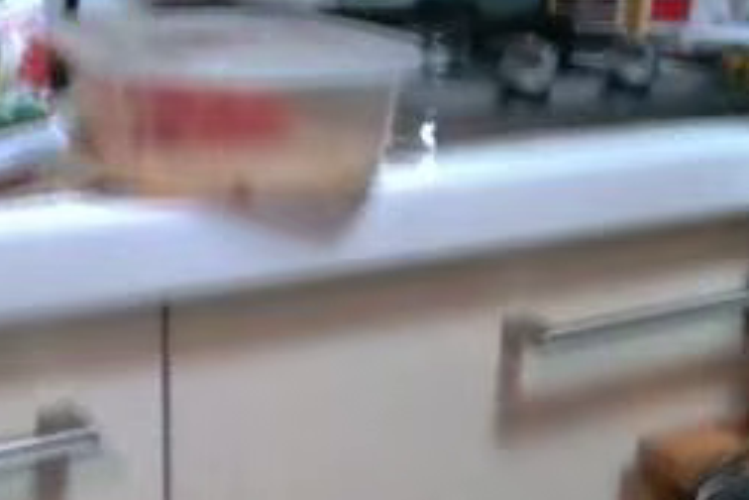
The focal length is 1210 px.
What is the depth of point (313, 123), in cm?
47.7
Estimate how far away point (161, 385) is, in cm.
51.8
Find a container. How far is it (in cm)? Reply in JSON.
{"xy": [200, 102], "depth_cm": 46.0}
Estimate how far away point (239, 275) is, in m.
0.499
